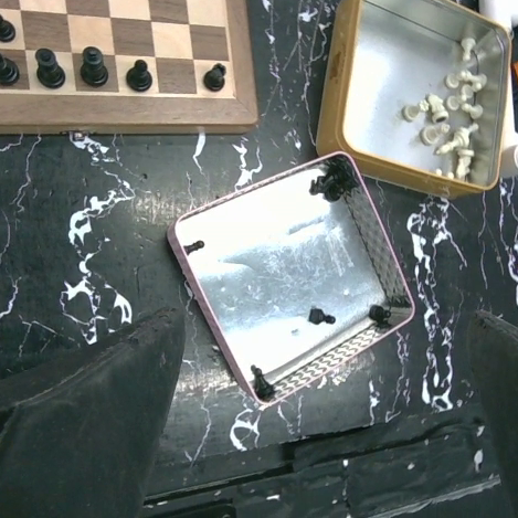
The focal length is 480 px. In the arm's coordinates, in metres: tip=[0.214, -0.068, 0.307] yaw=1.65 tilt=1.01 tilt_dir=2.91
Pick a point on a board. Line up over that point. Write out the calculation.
Board: at (179, 29)
Where the gripper would land: (182, 299)
Error right in the picture ~ -0.012 m
Error up in the picture ~ 0.227 m
Picture right, in the arm's axes = (cos(yaw), sin(yaw)) = (cos(1.65), sin(1.65)) = (-0.079, 0.997)
Picture up, in the arm's axes = (-sin(yaw), cos(yaw)) = (-0.997, -0.079)
Move = error right * picture right + error up * picture up = -0.012 * (-0.079, 0.997) + 0.227 * (-0.997, -0.079) = (-0.225, -0.030) m
Target = tip + move = (0.214, -0.068) + (-0.225, -0.030) = (-0.011, -0.098) m
Length of the move = sqrt((-0.225)**2 + (-0.030)**2) = 0.227 m
Lined up before the move (within 0.02 m)? 0.227 >= 0.02, so no
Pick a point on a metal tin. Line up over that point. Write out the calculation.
Metal tin: at (293, 255)
Where the gripper would land: (182, 299)
Error right in the picture ~ 0.100 m
Error up in the picture ~ 0.041 m
Picture right, in the arm's axes = (cos(yaw), sin(yaw)) = (cos(1.65), sin(1.65)) = (-0.079, 0.997)
Picture up, in the arm's axes = (-sin(yaw), cos(yaw)) = (-0.997, -0.079)
Move = error right * picture right + error up * picture up = 0.100 * (-0.079, 0.997) + 0.041 * (-0.997, -0.079) = (-0.049, 0.096) m
Target = tip + move = (0.214, -0.068) + (-0.049, 0.096) = (0.165, 0.028) m
Length of the move = sqrt((-0.049)**2 + 0.096**2) = 0.108 m
Lined up before the move (within 0.02 m)? 0.108 >= 0.02, so no
